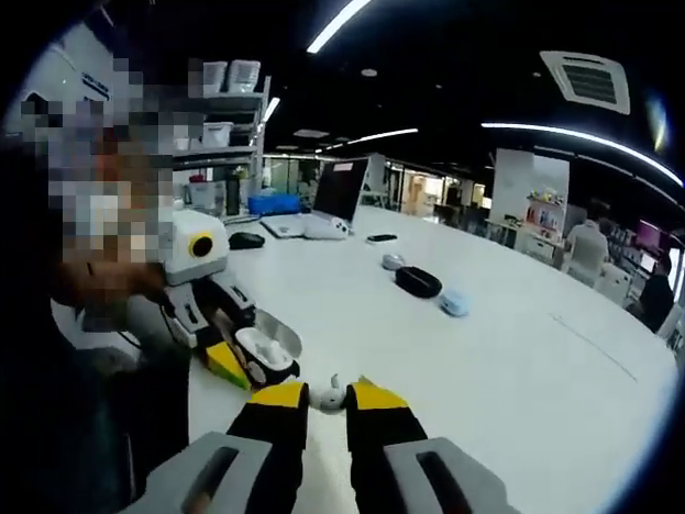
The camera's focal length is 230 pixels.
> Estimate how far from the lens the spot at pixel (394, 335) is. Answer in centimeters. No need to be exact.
26
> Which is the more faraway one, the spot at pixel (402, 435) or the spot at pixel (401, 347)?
spot at pixel (401, 347)
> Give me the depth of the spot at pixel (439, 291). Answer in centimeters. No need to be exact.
37
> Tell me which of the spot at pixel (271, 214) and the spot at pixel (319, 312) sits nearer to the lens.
spot at pixel (319, 312)
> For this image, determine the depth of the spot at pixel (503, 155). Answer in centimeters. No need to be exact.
377
